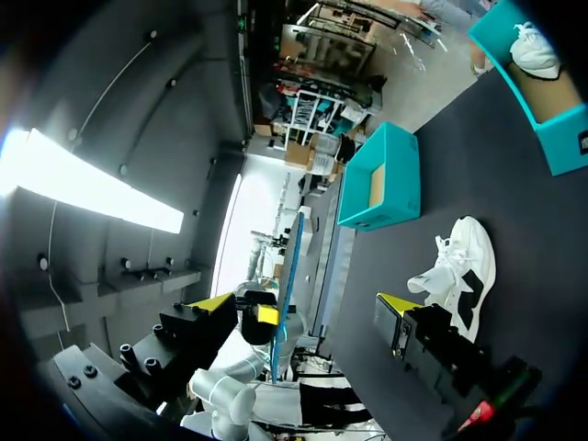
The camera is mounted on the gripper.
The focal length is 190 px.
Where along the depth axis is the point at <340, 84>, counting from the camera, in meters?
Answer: 2.54 meters
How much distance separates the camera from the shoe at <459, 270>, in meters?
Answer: 0.25 meters
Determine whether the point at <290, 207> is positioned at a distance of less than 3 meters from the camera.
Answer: no
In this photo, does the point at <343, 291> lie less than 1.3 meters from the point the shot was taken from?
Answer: yes
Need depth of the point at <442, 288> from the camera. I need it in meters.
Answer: 0.23 meters
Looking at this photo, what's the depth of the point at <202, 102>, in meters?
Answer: 2.93 meters
